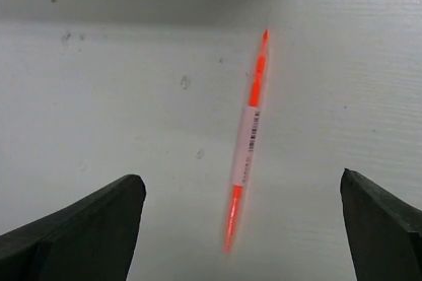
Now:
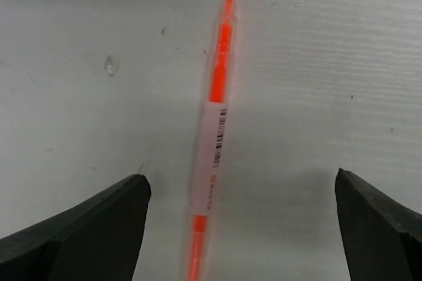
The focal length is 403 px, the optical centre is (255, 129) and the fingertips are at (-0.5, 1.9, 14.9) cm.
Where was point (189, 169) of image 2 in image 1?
[232, 152]
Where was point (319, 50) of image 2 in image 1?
[322, 74]
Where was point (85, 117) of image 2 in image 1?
[165, 116]
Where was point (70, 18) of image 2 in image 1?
[161, 52]
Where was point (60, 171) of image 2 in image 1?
[144, 153]
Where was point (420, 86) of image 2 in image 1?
[392, 101]
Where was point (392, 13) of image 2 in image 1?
[371, 51]
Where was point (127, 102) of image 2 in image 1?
[194, 106]
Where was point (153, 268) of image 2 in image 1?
[201, 223]
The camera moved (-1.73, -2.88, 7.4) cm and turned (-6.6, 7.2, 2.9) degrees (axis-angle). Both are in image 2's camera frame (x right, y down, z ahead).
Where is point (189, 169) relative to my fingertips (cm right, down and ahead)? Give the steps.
In image 1: (232, 152)
Lens distortion: small
With the camera's turn undone = (232, 152) rotated by (6.6, -7.2, -2.9) degrees = (181, 108)
Shift in y = 108 - 169 = -61 px
Pixels from centre = 108 - 129 = -21 px
Depth = (focal length * move down - pixels from centre * move ahead) / shift = (403 * (-2.88) - (-21) * 7.4) / (-61) = (-1160.64 - (-155.4)) / (-61) = -1005.24 / (-61) = 16.5 cm
Right of the camera = (x - centre x) * depth / focal length = (189 - 255) * 16.5 / 403 = -2.7 cm
Down from the camera = (y - centre y) * depth / focal length = (169 - 129) * 16.5 / 403 = 1.6 cm
From the fingertips = (right, down, depth) - fingertips = (-2.7, 1.6, 16.5) - (-0.5, 1.9, 14.9) = (-2.2, -0.3, 1.6) cm
Between the fingers? maybe
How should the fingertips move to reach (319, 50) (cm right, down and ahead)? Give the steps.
In image 1: (322, 74)
Lens distortion: small
With the camera's turn undone = (322, 74) rotated by (6.6, -7.2, -2.9) degrees = (268, 25)
Shift in x = 268 - 319 = -51 px
Pixels from centre = 268 - 255 = 13 px
Depth = (focal length * move right - pixels from centre * move ahead) / shift = (403 * (-1.73) - 13 * 7.4) / (-51) = (-697.19 - 96.2) / (-51) = -793.39 / (-51) = 15.6 cm
Right of the camera = (x - centre x) * depth / focal length = (319 - 255) * 15.6 / 403 = 2.5 cm
Down from the camera = (y - centre y) * depth / focal length = (50 - 129) * 15.6 / 403 = -3.1 cm
From the fingertips = (right, down, depth) - fingertips = (2.5, -3.1, 15.6) - (-0.5, 1.9, 14.9) = (3.0, -5.0, 0.7) cm
Between the fingers? no
